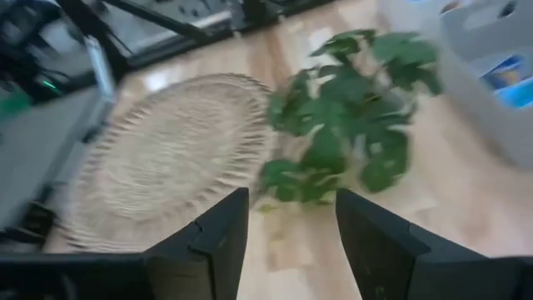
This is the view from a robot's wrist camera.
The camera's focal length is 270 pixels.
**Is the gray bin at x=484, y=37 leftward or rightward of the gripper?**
Right.

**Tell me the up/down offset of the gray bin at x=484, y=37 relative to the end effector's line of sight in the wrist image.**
7.2 cm up.

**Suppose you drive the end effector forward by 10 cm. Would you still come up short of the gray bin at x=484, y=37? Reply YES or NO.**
YES.

